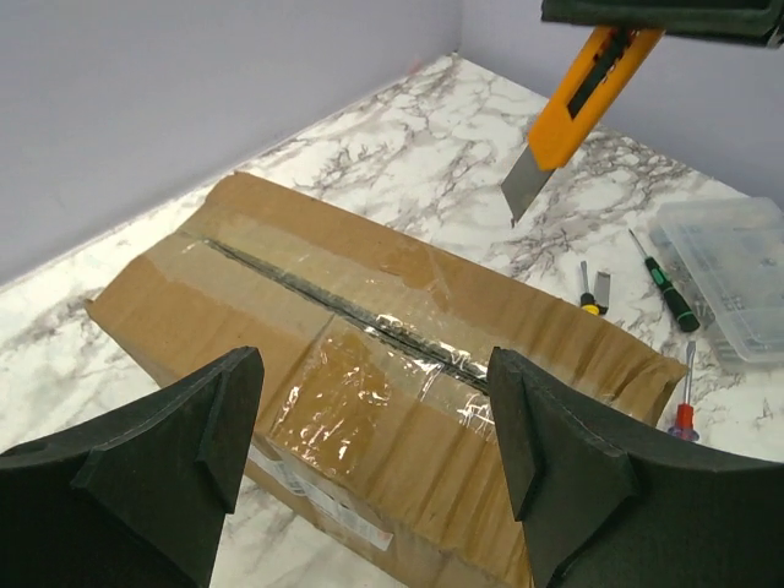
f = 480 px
Measured only along the gripper's pointing direction, how far away from the fingertips is the orange utility knife near 578,104? Tell me briefly. -> Roughly 4.4 in.
Is the orange utility knife near 578,104 positioned to the left or right of the gripper in this frame? Tell me briefly. -> Looks like right.
